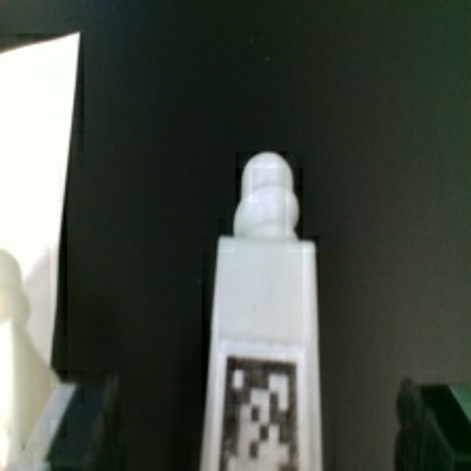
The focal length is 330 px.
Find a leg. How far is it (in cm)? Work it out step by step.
Position in the image: (265, 316)
Edge pixels: (213, 311), (316, 311)
Span in the image = 316 - 213 = 103 px
Real span ≈ 2.9 cm
Depth = focal length · real span / span in the image = 330 · 2.9 / 103 = 9.3 cm
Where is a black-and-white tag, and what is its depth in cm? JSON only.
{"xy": [261, 417], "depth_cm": 8.4}
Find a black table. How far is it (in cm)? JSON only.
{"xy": [358, 127], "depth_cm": 15.8}
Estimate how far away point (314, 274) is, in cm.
9.9
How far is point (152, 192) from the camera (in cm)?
15.0
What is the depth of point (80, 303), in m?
0.133
